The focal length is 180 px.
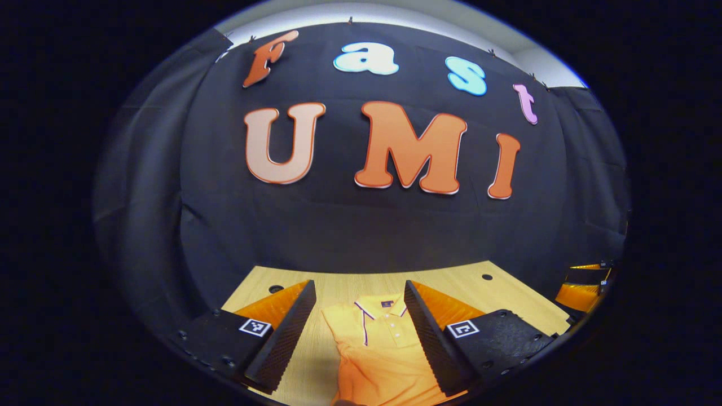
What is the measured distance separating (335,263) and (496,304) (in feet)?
2.072

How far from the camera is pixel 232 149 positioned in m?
0.518

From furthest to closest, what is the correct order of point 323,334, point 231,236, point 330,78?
1. point 231,236
2. point 330,78
3. point 323,334

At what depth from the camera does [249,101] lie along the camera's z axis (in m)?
0.478

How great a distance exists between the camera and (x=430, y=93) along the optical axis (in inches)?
19.62

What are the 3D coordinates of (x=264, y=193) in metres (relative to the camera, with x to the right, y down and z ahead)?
(-0.342, -0.051, 0.573)

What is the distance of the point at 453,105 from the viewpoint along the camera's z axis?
1.670 ft

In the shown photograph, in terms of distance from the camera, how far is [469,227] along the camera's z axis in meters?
0.644

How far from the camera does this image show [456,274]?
63.7 centimetres

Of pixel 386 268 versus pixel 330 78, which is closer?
pixel 330 78

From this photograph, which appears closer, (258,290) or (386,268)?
(258,290)

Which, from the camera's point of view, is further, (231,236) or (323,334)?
(231,236)

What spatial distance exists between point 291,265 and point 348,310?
1.029 feet

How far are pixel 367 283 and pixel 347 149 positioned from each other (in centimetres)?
55.0

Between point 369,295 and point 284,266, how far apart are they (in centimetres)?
36.1

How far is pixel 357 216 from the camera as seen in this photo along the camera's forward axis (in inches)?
24.10

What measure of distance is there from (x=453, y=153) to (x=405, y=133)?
0.189 m

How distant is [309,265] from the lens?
25.67 inches

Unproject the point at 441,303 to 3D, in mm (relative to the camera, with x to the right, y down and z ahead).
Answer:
(57, 78, 102)

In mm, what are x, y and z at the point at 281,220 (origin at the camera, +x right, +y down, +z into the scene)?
(-287, 58, 600)

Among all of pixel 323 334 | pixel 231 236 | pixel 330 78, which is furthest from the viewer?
pixel 231 236

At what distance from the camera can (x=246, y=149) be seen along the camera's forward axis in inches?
20.78

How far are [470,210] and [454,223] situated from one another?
0.090 m
